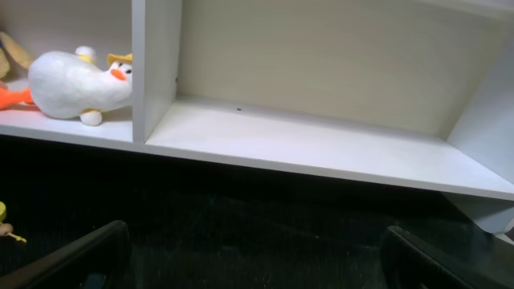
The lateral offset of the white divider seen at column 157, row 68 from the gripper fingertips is 0.132m left.
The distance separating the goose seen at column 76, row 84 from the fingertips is 0.277m.
